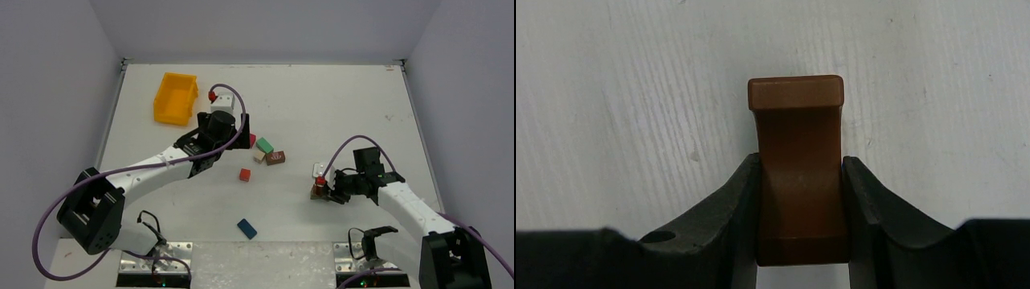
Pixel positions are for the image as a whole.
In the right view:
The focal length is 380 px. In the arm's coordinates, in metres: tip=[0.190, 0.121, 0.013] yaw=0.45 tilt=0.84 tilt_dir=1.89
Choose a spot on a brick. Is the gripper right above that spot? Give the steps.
Brick: pixel (793, 95)
Where the gripper would land: (806, 155)
Offset right in the image ≈ -0.008 m
Offset up in the image ≈ 0.023 m
Image right, in the arm's axes = (cos(yaw), sin(yaw)) = (cos(0.45), sin(0.45)) = (0.900, 0.435)
Image up, in the arm's axes = (-sin(yaw), cos(yaw)) = (-0.435, 0.900)
Move = offset right · image right + offset up · image up = -0.008 · (0.900, 0.435) + 0.023 · (-0.435, 0.900) = (-0.017, 0.017) m
Target = tip + move = (0.190, 0.121) + (-0.017, 0.017) = (0.173, 0.138) m
Distance to move = √((-0.017)² + 0.017²) = 0.024 m
Lined up (within 0.02 m)? 0.024 ≥ 0.02, so no
